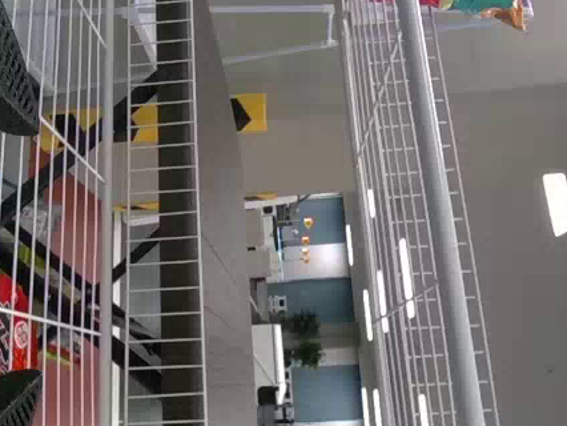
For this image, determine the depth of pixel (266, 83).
1.76 m.
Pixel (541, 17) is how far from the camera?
1.79 m.
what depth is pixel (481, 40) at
1.77 m.
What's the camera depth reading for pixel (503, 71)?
1.74 m.
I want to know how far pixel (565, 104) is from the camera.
1.84 m.
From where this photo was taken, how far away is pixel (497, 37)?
1.77 m.
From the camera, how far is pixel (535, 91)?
1.75 m.
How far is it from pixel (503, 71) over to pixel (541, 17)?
0.23 m.
